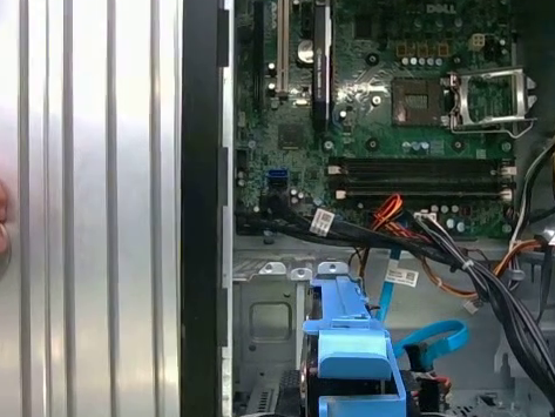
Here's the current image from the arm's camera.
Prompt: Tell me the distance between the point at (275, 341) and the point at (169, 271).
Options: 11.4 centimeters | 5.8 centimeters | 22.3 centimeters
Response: 11.4 centimeters

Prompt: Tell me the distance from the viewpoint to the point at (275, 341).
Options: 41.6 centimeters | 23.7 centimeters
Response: 41.6 centimeters

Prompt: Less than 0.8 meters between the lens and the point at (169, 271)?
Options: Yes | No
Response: Yes

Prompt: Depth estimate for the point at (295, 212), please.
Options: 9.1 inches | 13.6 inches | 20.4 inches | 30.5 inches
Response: 13.6 inches

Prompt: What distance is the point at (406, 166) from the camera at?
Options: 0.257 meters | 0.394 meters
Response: 0.394 meters

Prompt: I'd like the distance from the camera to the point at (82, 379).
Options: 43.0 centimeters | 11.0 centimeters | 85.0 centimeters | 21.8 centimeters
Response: 43.0 centimeters

